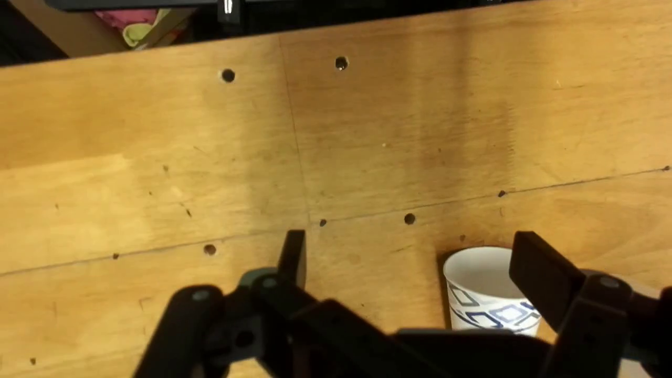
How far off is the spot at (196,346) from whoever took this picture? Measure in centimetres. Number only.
8.8
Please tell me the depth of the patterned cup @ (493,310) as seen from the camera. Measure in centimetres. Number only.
26.5
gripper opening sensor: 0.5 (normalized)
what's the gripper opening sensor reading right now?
the gripper opening sensor reads 0.5 (normalized).
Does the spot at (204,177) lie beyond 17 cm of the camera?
Yes.
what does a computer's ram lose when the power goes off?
it loses the data it was temporarily holding.
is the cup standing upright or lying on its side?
the cup is standing upright.
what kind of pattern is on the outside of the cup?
blue diamond shapes
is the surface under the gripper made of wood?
yes, it looks like a wooden surface.
